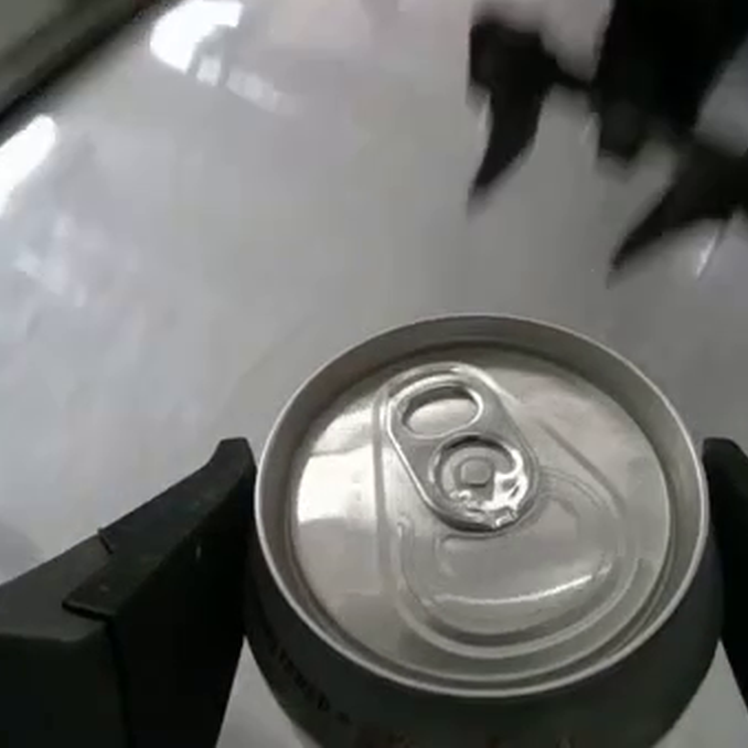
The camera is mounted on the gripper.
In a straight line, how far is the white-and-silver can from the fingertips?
0.025 metres
